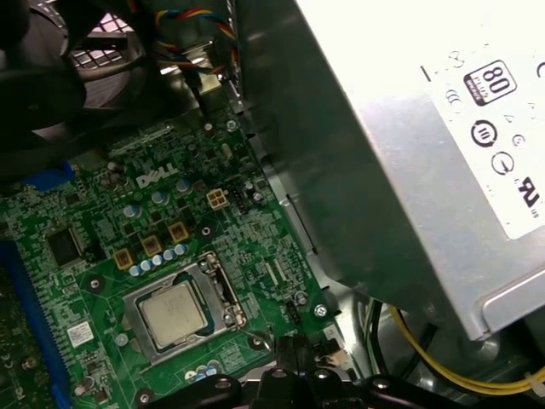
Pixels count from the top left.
**Question:** Checking: how far is pixel 454,171 from my camera right now?
**Answer:** approximately 7.9 cm

**Question:** Of pixel 135,250 and pixel 519,30, which one is farther from the camera?
**Answer:** pixel 135,250

**Question:** Relative to the camera, is pixel 111,394 nearer than pixel 411,203?
**Answer:** no

**Question:** Give me the range from the camera to pixel 213,275.
**Answer:** approximately 20.9 cm

**Question:** Compute the depth of pixel 306,244 in camera coordinates.
**Answer:** approximately 22.2 cm

**Question:** How far apart, point to point, are pixel 306,244 and pixel 454,171?
**Answer:** approximately 14.8 cm

**Question:** Measure the straight-line distance from pixel 411,203 to pixel 213,275.
**Answer:** approximately 15.5 cm

